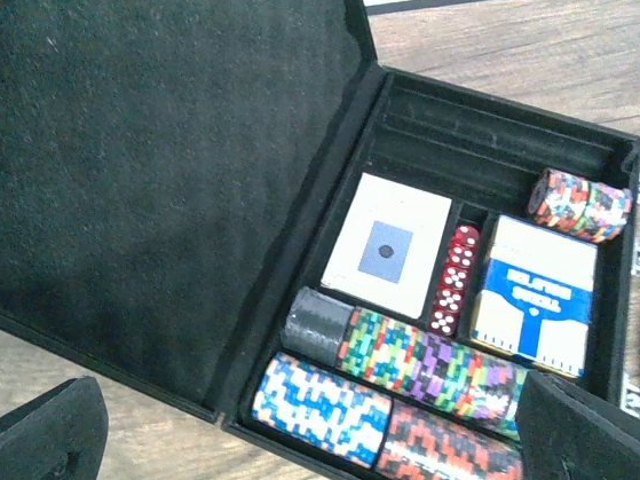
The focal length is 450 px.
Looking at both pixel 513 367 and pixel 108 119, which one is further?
pixel 513 367

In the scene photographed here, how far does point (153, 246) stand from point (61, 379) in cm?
15.6

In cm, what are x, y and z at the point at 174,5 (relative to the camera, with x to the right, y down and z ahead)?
(-6.0, -9.7, 18.2)

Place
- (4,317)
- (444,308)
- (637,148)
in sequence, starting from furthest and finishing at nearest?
(637,148) > (444,308) > (4,317)

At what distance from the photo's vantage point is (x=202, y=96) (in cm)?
20.5

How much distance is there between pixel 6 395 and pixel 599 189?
40.8cm

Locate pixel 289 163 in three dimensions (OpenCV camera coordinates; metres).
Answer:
(-0.019, -0.048, 0.281)

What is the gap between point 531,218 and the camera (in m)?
0.315

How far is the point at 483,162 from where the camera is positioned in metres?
0.338

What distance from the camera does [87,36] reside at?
0.496ft

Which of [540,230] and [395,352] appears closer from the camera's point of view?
[395,352]

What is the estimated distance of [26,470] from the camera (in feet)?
0.227

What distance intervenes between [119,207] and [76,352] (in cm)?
5.7

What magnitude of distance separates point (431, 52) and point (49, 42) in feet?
1.171

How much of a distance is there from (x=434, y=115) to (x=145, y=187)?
258 millimetres

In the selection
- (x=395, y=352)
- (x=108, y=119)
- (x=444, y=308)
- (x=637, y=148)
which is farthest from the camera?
(x=637, y=148)

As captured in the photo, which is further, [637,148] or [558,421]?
[637,148]

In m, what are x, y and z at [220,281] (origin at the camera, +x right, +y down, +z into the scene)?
(-0.053, 0.022, 0.238)

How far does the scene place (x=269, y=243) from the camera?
275 millimetres

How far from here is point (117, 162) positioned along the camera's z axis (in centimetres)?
17.1

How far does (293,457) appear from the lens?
9.35 inches

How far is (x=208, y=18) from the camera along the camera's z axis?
0.200 metres

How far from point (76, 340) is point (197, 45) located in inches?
5.27
